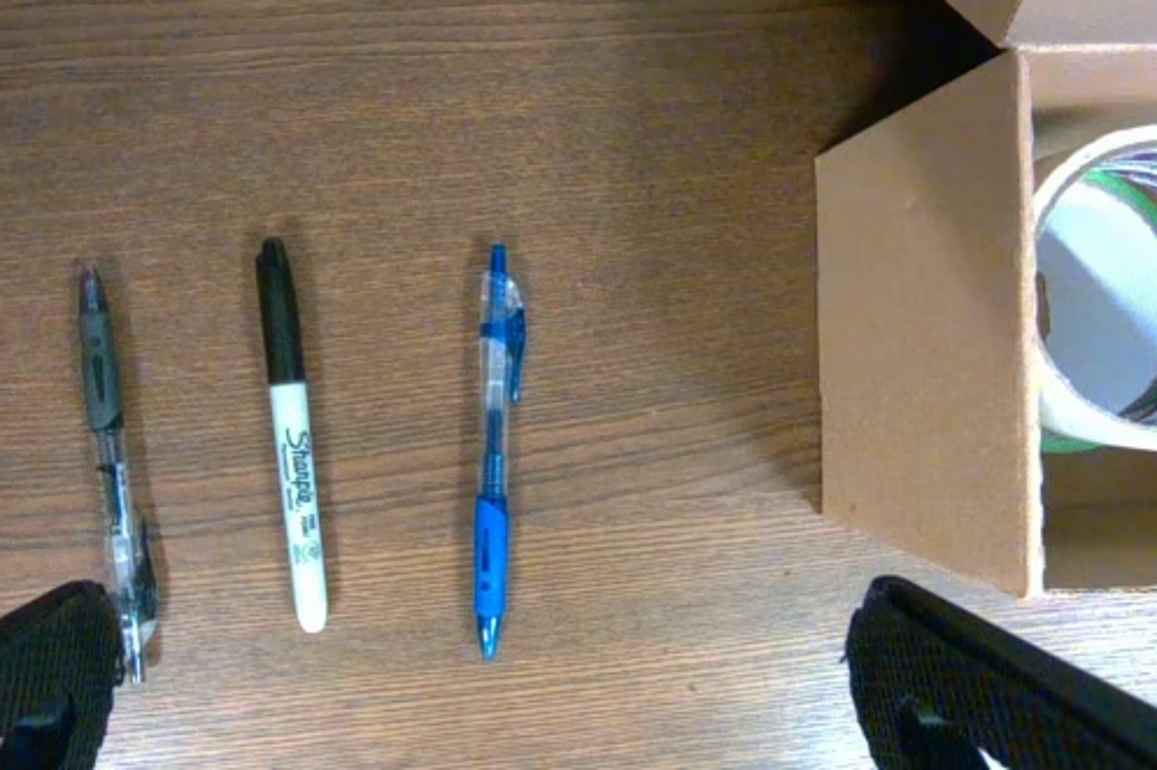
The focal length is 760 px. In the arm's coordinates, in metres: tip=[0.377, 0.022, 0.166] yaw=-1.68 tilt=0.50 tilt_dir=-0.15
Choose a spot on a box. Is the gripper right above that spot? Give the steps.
Box: at (1109, 5)
Going straight down, the gripper lands at: (481, 468)
Offset right in the image ≈ 0.149 m
Offset up in the image ≈ 0.122 m
Image right, in the arm's axes = (cos(yaw), sin(yaw)) = (cos(-1.68), sin(-1.68)) = (-0.109, -0.994)
Image up, in the arm's axes = (-sin(yaw), cos(yaw)) = (0.994, -0.109)
Move = offset right * image right + offset up * image up = 0.149 * (-0.109, -0.994) + 0.122 * (0.994, -0.109) = (0.105, -0.161) m
New position = tip + move = (0.377, 0.022) + (0.105, -0.161) = (0.482, -0.139) m
Distance to move = sqrt(0.105^2 + (-0.161)^2) = 0.192 m
Lined up (within 0.02 m)? 0.192 >= 0.02, so no
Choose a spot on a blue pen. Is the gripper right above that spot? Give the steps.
Blue pen: at (504, 315)
Going straight down, the gripper lands at: (481, 468)
Offset right in the image ≈ 0.007 m
Offset up in the image ≈ 0.053 m
Image right, in the arm's axes = (cos(yaw), sin(yaw)) = (cos(-1.68), sin(-1.68)) = (-0.109, -0.994)
Image up, in the arm's axes = (-sin(yaw), cos(yaw)) = (0.994, -0.109)
Move = offset right * image right + offset up * image up = 0.007 * (-0.109, -0.994) + 0.053 * (0.994, -0.109) = (0.052, -0.013) m
New position = tip + move = (0.377, 0.022) + (0.052, -0.013) = (0.429, 0.009) m
Distance to move = sqrt(0.052^2 + (-0.013)^2) = 0.054 m
Lined up (within 0.02 m)? 0.054 >= 0.02, so no
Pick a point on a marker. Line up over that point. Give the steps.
Marker: at (275, 282)
Going straight down, the gripper lands at: (481, 468)
Offset right in the image ≈ -0.071 m
Offset up in the image ≈ 0.064 m
Image right, in the arm's axes = (cos(yaw), sin(yaw)) = (cos(-1.68), sin(-1.68)) = (-0.109, -0.994)
Image up, in the arm's axes = (-sin(yaw), cos(yaw)) = (0.994, -0.109)
Move = offset right * image right + offset up * image up = -0.071 * (-0.109, -0.994) + 0.064 * (0.994, -0.109) = (0.071, 0.064) m
New position = tip + move = (0.377, 0.022) + (0.071, 0.064) = (0.448, 0.086) m
Distance to move = sqrt(0.071^2 + 0.064^2) = 0.096 m
Lined up before moving (within 0.02 m)? 0.096 >= 0.02, so no
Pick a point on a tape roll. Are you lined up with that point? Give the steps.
Tape roll: at (1139, 191)
Going straight down, the gripper lands at: (481, 468)
Offset right in the image ≈ 0.199 m
Offset up in the image ≈ 0.090 m
Image right, in the arm's axes = (cos(yaw), sin(yaw)) = (cos(-1.68), sin(-1.68)) = (-0.109, -0.994)
Image up, in the arm's axes = (-sin(yaw), cos(yaw)) = (0.994, -0.109)
Move = offset right * image right + offset up * image up = 0.199 * (-0.109, -0.994) + 0.090 * (0.994, -0.109) = (0.068, -0.208) m
New position = tip + move = (0.377, 0.022) + (0.068, -0.208) = (0.445, -0.186) m
Distance to move = sqrt(0.068^2 + (-0.208)^2) = 0.219 m
Lined up (within 0.02 m)? 0.219 >= 0.02, so no
